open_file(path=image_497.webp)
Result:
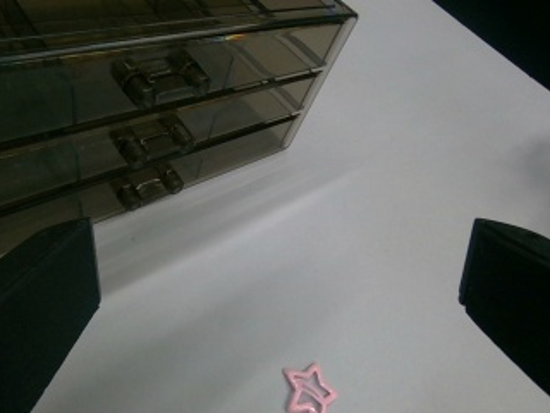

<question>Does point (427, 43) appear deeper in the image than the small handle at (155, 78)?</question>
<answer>yes</answer>
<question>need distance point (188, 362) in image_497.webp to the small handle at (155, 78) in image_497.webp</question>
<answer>around 12.8 cm</answer>
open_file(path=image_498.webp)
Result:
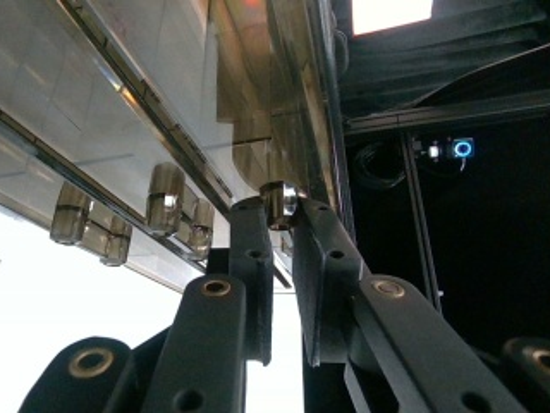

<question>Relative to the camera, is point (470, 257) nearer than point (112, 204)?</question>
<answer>no</answer>
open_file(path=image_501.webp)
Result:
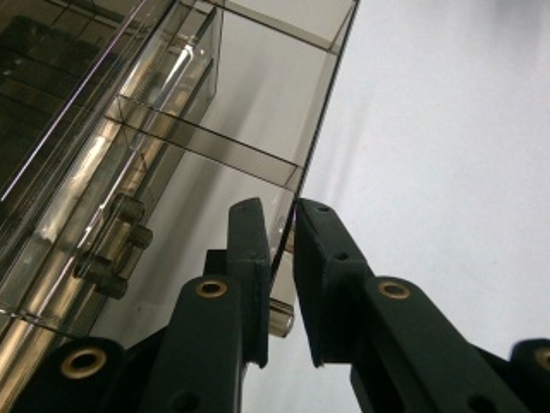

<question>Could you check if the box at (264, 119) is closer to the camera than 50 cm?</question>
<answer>yes</answer>
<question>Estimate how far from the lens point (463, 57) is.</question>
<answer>around 29.6 cm</answer>
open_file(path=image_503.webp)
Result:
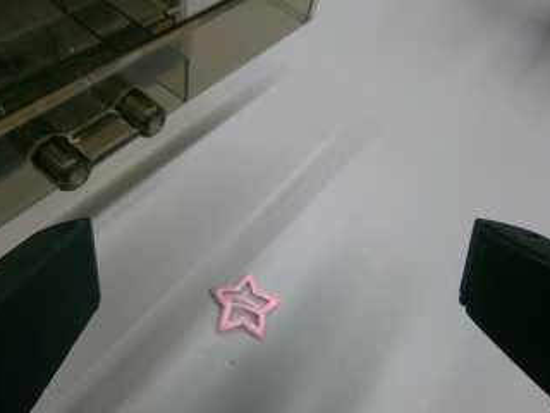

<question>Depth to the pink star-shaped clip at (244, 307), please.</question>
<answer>around 15.7 cm</answer>
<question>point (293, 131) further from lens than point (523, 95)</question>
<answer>no</answer>
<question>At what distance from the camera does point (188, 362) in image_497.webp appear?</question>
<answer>around 17.3 cm</answer>
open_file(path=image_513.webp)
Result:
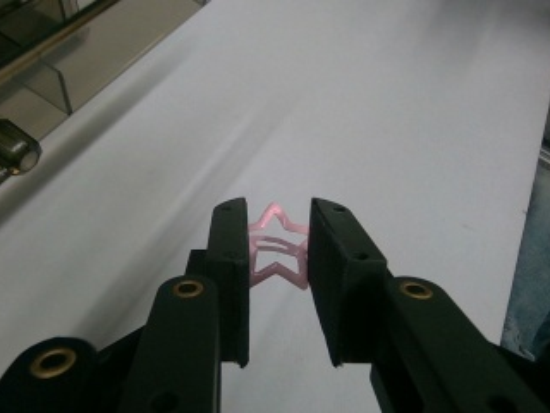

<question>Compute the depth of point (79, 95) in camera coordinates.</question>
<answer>around 10.7 cm</answer>
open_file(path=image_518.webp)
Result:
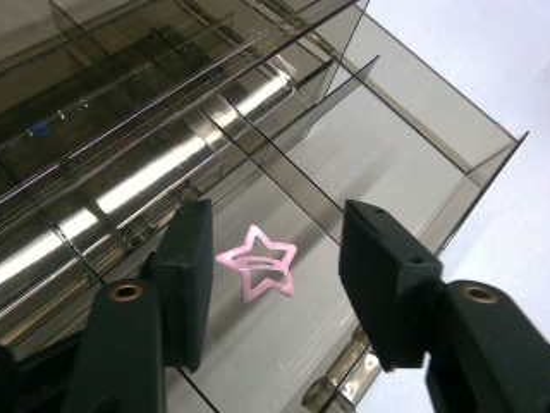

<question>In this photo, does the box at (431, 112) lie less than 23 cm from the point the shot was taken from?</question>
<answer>yes</answer>
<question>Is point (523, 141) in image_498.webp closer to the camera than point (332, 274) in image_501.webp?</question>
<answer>no</answer>
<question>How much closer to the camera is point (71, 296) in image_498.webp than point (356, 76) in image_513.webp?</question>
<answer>11.4 cm</answer>
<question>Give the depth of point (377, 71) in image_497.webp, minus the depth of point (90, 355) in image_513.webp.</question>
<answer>34.9 cm</answer>
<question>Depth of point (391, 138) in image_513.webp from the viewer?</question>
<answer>around 23.6 cm</answer>
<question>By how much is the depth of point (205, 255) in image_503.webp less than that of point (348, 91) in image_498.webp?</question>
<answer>249.2 cm</answer>
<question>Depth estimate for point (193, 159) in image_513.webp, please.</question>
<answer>around 19.2 cm</answer>
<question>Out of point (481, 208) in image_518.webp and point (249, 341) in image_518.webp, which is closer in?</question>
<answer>point (249, 341) in image_518.webp</answer>
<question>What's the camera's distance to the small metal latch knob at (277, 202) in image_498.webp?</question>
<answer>around 10.1 cm</answer>
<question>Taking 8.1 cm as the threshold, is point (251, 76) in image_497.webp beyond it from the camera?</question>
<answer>yes</answer>
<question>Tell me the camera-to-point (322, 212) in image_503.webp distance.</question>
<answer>around 19.4 cm</answer>
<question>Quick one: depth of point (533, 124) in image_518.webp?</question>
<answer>around 30.6 cm</answer>
